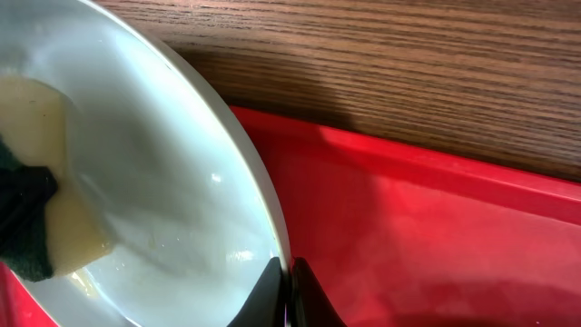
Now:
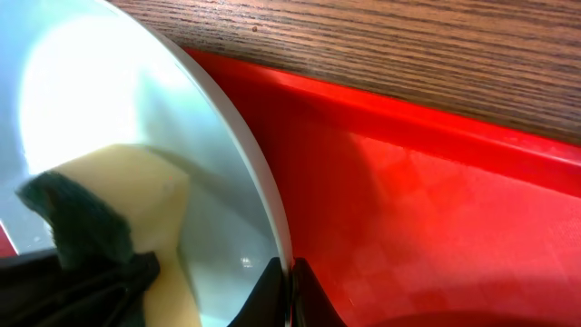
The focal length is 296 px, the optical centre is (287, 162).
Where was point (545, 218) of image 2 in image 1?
[469, 223]
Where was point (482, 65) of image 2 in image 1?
[401, 89]
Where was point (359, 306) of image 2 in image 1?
hidden
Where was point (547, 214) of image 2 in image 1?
[471, 220]
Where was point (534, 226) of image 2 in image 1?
[461, 231]
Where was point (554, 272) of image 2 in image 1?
[482, 272]
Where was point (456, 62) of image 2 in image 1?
[379, 87]
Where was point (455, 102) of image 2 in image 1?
[382, 122]
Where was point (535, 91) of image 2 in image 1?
[447, 110]
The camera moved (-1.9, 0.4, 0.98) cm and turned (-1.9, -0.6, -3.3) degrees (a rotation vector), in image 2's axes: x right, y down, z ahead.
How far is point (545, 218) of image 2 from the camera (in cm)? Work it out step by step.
Same point in image 1: (469, 223)
Lens distortion: small
Corrected for the turn = (469, 223) rotated by (1.9, 0.6, 3.3) degrees = (468, 224)
Shift in x = 468 - 545 = -77 px
Pixels from centre = 468 - 287 = 181 px
Depth = (focal length · move right - pixels from centre · move ahead) / shift = (296 · (-1.9) - 181 · 0.98) / (-77) = (-562.4 - 177.38) / (-77) = -739.78 / (-77) = 9.6 cm
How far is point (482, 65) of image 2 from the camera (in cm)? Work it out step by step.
Same point in image 1: (401, 89)
Lens distortion: small
Corrected for the turn = (401, 89) rotated by (1.9, 0.6, 3.3) degrees = (410, 85)
Shift in x = 410 - 482 = -72 px
Pixels from centre = 410 - 287 = 123 px
Depth = (focal length · move right - pixels from centre · move ahead) / shift = (296 · (-1.9) - 123 · 0.98) / (-72) = (-562.4 - 120.54) / (-72) = -682.94 / (-72) = 9.5 cm
